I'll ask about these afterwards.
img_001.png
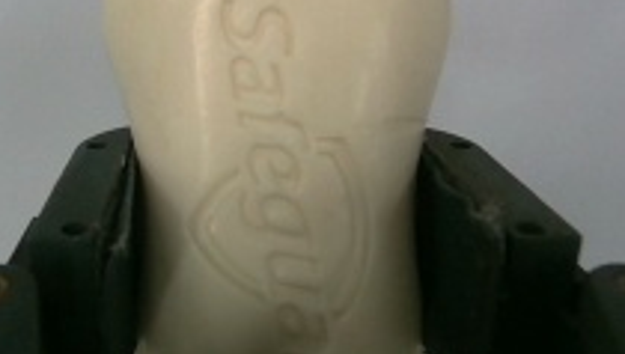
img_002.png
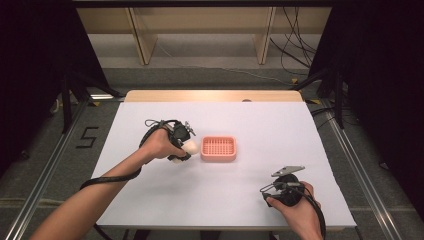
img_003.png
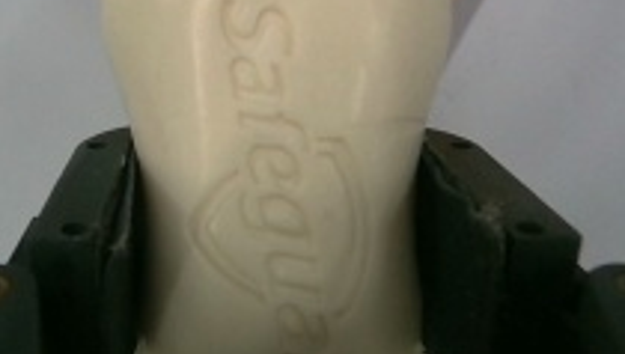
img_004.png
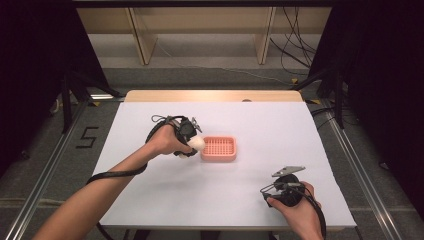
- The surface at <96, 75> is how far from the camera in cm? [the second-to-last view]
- 16.9 cm
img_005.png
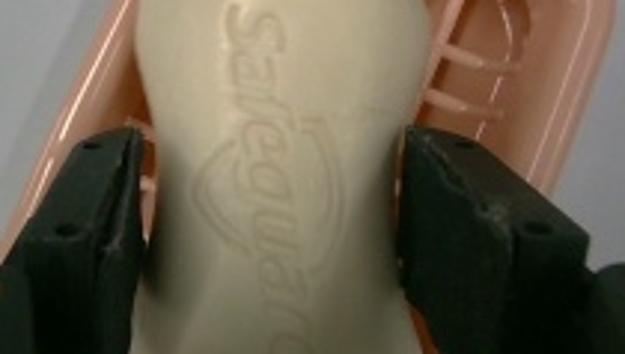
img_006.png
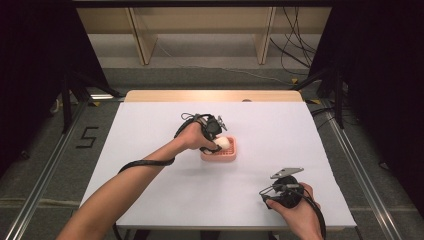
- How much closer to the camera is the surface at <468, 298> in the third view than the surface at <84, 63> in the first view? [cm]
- 7.6 cm
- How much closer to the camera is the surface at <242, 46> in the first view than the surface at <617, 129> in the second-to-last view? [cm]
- 7.3 cm
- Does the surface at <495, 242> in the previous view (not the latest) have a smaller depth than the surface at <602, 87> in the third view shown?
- yes
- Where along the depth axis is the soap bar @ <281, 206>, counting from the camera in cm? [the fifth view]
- 8.7 cm
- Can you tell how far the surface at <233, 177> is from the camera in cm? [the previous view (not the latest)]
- 8.6 cm
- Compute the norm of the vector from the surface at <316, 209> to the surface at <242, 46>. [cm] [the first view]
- 2.2 cm
